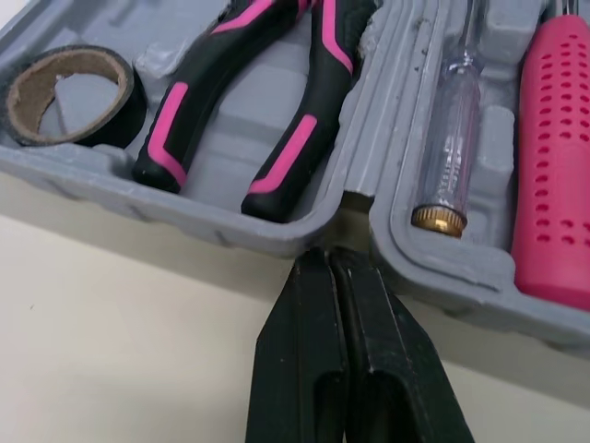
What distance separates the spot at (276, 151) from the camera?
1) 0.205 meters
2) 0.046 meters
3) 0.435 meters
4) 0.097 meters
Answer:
4) 0.097 meters
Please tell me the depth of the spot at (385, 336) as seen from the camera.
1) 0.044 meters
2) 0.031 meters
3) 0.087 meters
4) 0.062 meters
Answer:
4) 0.062 meters
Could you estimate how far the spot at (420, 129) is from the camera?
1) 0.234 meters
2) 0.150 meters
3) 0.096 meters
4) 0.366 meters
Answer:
3) 0.096 meters
